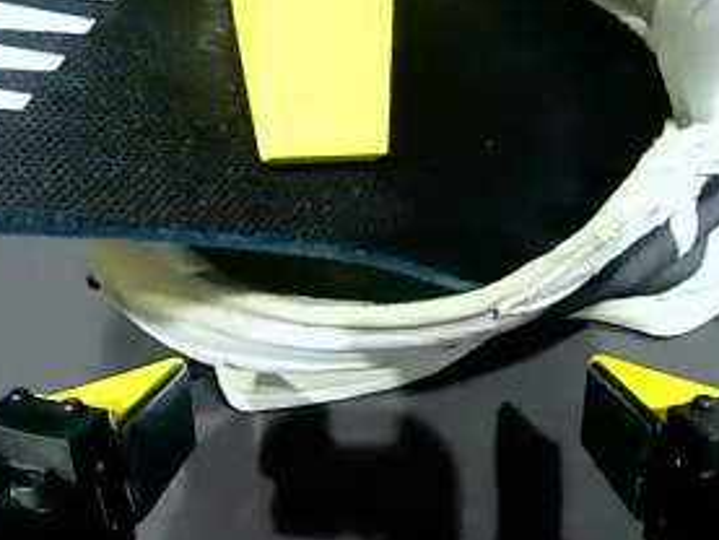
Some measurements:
In terms of depth, which comes first from the camera: the point at 180,481 or the point at 125,289?
the point at 125,289
Can you tell if the point at 167,512 is closer to the camera than the point at 494,144? Return a boolean.
false
Depth reading at the point at 203,318?
approx. 10.4 centimetres
